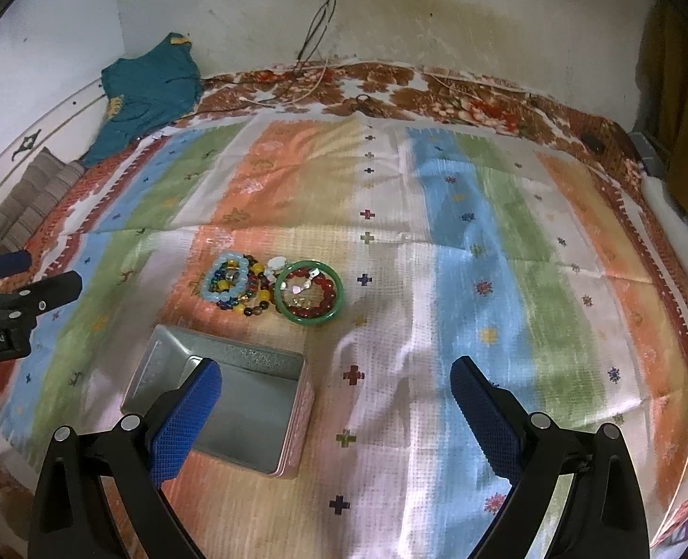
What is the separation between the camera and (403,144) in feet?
1.700

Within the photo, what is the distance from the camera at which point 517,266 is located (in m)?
0.331

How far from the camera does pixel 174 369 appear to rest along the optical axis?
0.234 metres

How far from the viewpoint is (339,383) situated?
24.6 centimetres

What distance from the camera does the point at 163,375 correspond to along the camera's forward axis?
0.717ft

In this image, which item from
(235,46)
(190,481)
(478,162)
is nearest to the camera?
(190,481)

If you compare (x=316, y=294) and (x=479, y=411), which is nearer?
(x=479, y=411)

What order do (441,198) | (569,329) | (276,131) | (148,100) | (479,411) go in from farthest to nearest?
(148,100), (276,131), (441,198), (569,329), (479,411)

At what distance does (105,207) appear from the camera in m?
0.437

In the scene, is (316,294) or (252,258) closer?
(316,294)

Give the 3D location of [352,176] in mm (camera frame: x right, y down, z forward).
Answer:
(15, -166, 445)

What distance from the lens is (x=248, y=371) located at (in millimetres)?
248

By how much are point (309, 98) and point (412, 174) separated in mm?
442

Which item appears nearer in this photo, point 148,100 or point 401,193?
point 401,193

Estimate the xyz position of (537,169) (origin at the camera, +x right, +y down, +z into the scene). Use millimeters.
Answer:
(434, -247, 506)

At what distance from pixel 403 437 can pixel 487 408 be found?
159 millimetres

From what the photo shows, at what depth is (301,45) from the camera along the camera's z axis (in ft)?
2.406

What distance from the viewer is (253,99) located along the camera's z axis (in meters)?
0.698

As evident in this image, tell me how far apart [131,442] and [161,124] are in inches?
36.80

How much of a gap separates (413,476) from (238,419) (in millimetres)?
159

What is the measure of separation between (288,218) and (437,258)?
0.660ft

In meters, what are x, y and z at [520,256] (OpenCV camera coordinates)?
(0.242, -0.033, 0.343)

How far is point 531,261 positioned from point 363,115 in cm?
49.5
